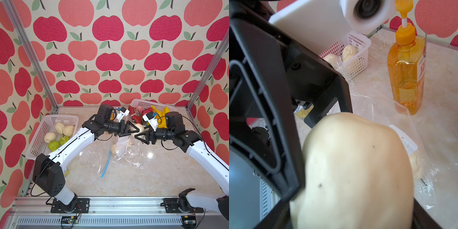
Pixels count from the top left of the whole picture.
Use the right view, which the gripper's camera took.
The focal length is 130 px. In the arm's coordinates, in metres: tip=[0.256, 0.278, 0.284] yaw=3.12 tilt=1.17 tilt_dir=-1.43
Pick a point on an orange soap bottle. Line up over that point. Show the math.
Orange soap bottle: at (406, 73)
Where the gripper would land: (389, 209)
Offset right in the picture ≈ 0.096 m
Offset up in the picture ≈ 0.210 m
Picture right, in the arm's axes = (cos(yaw), sin(yaw)) = (cos(3.12), sin(3.12)) = (-1.000, 0.022)
Picture up, in the arm's axes = (-sin(yaw), cos(yaw)) = (-0.022, -1.000)
Move = offset right · picture right + offset up · picture up = 0.096 · (-1.000, 0.022) + 0.210 · (-0.022, -1.000) = (-0.101, -0.208) m
Goal = tip + move = (0.256, 0.278) + (-0.101, -0.208) = (0.155, 0.070) m
Distance to move = √((-0.101)² + (-0.208)²) = 0.231 m
Lined up before the move (within 0.02 m)? 0.231 ≥ 0.02, so no
